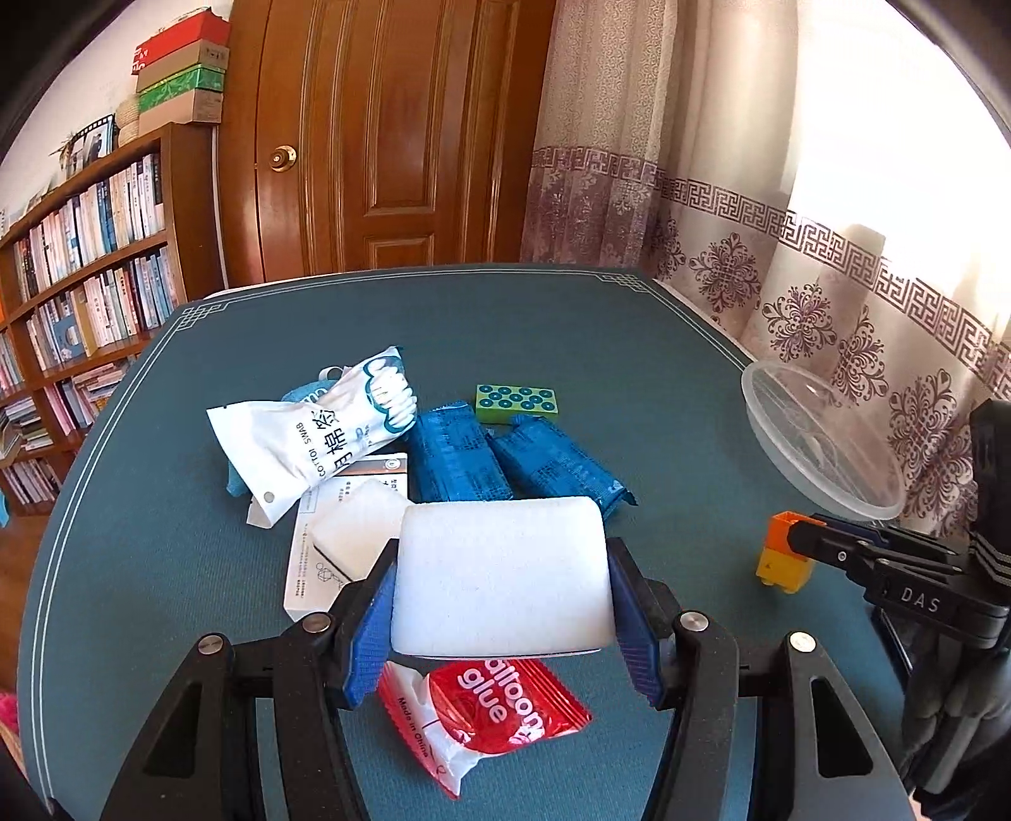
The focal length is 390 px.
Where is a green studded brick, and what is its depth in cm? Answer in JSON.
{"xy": [496, 403], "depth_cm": 28.3}
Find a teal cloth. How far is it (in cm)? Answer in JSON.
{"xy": [570, 331], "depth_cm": 41.3}
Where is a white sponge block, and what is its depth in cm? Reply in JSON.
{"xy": [493, 580], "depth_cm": 9.6}
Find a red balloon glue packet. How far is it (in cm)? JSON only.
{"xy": [461, 713], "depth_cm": 12.7}
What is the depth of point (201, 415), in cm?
25.9
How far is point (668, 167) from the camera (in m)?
0.513
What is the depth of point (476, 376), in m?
0.331
